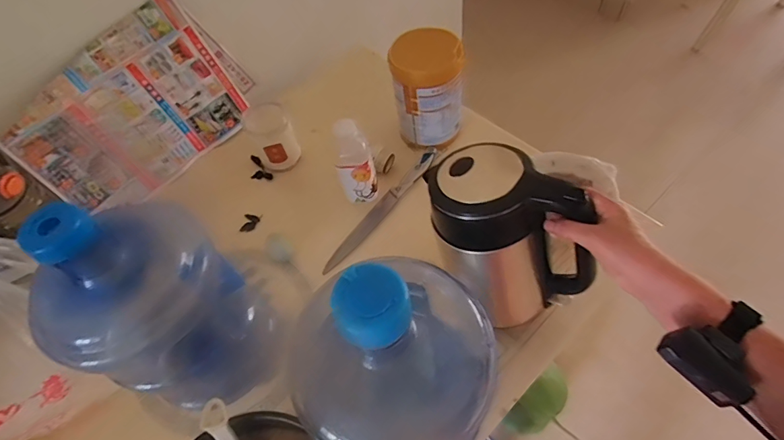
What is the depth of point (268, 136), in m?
0.827
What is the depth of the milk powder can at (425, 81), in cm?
81.9
